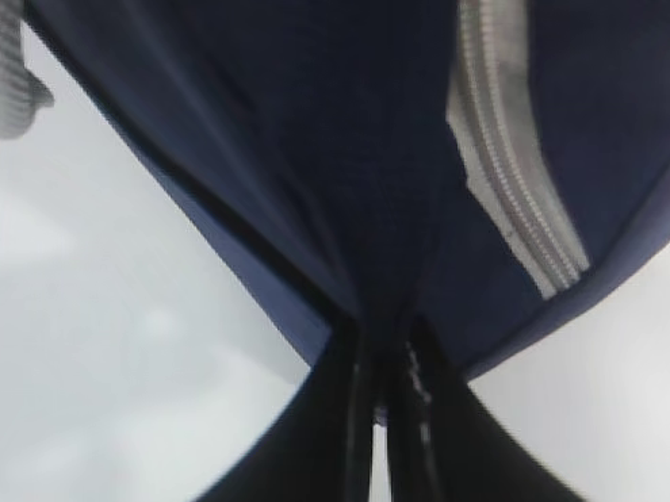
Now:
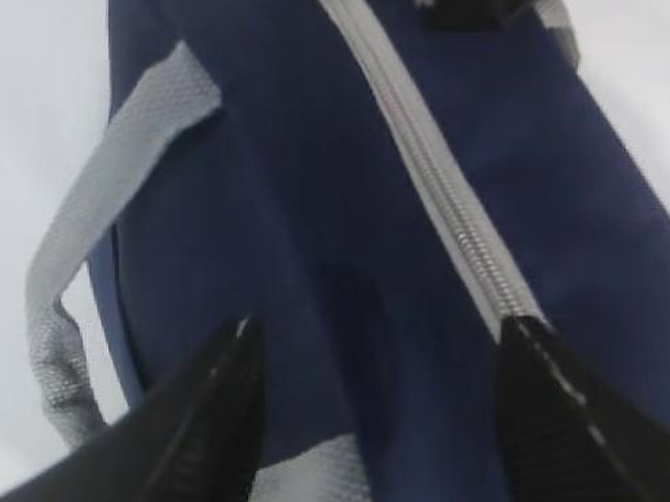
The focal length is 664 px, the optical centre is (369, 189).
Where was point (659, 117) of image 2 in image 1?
out of view
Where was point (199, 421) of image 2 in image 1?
on the gripper
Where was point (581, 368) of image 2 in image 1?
on the gripper
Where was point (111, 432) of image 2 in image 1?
on the gripper
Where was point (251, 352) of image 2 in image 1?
on the gripper
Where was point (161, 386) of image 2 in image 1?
on the gripper
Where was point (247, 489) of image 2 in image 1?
on the gripper
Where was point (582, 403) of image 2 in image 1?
on the gripper
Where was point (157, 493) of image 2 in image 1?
on the gripper
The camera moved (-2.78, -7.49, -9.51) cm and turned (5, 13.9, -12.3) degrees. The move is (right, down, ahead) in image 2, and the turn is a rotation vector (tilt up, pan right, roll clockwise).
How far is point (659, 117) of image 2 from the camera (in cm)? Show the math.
In image 1: out of view, so can't triangulate
Depth by eye: about 47.7 cm
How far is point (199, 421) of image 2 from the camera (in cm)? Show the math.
In image 1: it moves with the camera, so can't triangulate
Depth by eye: about 8.3 cm
